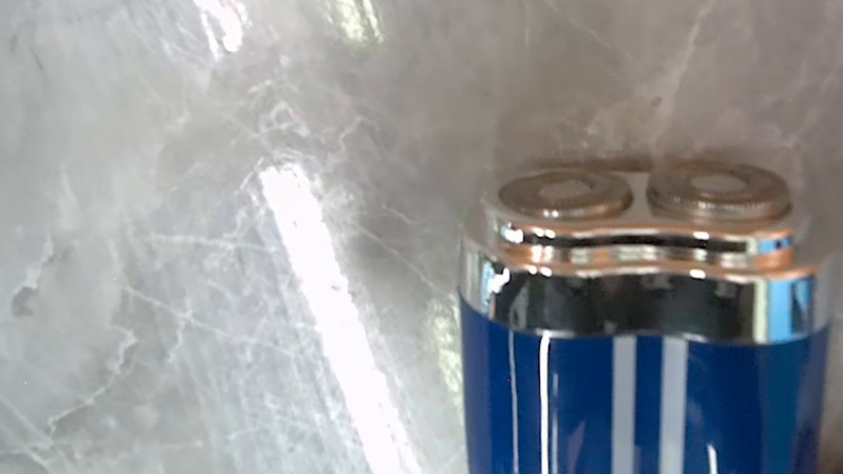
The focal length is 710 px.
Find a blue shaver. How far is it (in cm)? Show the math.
Position in the image: (647, 303)
Edges: (466, 406), (822, 393)
Size in the image = √((822 − 466)² + (406 − 393)²) = 356 px
Physical size ≈ 5.4 cm
Distance from the camera = focal length × physical size / size in the image = 710 × 5.4 / 356 = 10.8 cm
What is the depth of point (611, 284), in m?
0.103
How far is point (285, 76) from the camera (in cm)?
13.2
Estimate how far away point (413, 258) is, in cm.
13.6
